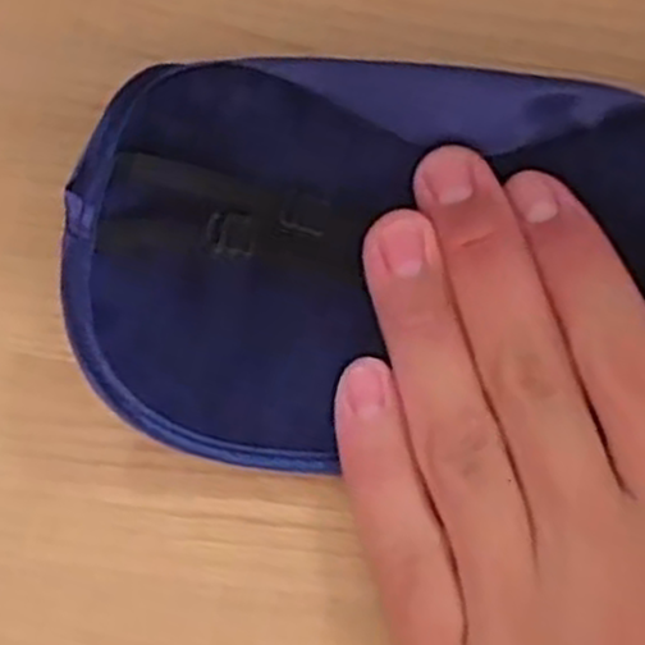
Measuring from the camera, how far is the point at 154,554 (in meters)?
0.211

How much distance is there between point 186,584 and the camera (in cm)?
21.0

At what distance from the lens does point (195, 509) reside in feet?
0.698

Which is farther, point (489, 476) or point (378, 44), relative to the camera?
point (378, 44)

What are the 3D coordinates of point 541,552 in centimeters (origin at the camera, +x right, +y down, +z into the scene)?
(4.2, 4.5, 19.3)

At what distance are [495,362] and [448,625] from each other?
0.053 meters

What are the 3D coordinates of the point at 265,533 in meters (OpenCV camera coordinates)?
(-0.013, 0.046, 0.213)

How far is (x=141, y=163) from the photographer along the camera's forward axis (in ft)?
0.678

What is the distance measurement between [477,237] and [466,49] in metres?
0.057

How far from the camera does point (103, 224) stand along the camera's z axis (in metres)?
0.206

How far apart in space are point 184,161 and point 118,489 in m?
0.074

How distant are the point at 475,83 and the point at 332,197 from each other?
0.041 meters

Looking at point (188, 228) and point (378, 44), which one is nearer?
point (188, 228)

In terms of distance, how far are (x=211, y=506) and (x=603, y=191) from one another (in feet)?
0.368

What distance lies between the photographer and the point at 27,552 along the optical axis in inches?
8.24

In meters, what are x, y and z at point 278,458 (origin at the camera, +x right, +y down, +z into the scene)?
(-0.010, 0.030, 0.212)

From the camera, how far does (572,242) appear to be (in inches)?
8.38

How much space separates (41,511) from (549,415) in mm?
111

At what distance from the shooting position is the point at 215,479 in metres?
0.214

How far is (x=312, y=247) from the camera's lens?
0.216m
